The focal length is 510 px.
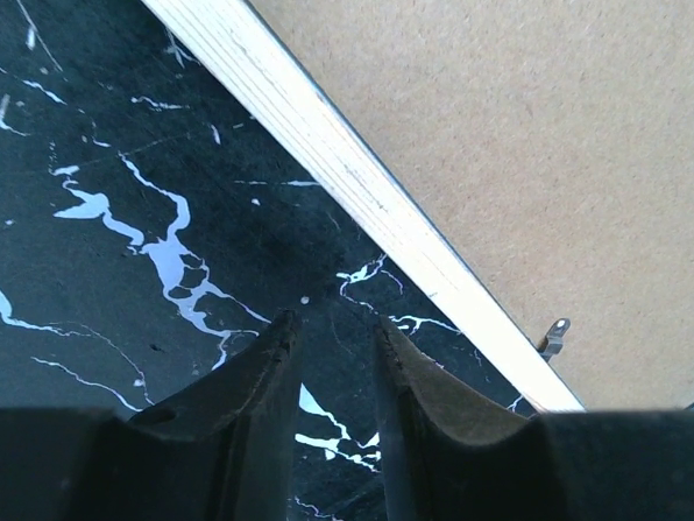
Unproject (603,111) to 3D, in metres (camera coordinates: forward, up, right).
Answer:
(0.143, 0.042, 0.073)

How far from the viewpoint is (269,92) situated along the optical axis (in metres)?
0.108

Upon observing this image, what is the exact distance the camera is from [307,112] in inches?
4.45

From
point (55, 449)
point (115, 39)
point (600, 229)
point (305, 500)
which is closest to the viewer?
point (55, 449)

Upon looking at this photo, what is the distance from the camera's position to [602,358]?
20.9 centimetres

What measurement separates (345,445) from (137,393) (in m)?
0.089

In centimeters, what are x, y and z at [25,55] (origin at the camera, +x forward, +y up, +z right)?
(10.9, 4.5, -7.1)

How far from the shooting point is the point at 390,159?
13.5cm

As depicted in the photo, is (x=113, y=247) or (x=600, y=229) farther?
(x=600, y=229)

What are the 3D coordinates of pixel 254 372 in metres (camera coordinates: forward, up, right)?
(0.096, -0.021, -0.018)

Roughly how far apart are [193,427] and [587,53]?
131mm

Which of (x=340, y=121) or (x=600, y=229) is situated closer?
(x=340, y=121)

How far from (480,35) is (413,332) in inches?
4.10

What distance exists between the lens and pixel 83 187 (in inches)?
4.99

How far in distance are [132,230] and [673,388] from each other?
0.810 ft

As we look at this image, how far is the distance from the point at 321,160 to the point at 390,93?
2.5 cm

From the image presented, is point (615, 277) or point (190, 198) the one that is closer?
point (190, 198)

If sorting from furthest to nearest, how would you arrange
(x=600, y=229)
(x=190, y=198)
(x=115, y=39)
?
(x=600, y=229) > (x=190, y=198) > (x=115, y=39)

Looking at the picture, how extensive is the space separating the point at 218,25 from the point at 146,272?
0.075m

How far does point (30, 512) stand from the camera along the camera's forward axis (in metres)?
0.029

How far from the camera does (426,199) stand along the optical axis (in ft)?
0.476

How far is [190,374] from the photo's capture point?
0.554 ft

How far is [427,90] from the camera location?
12.7 cm
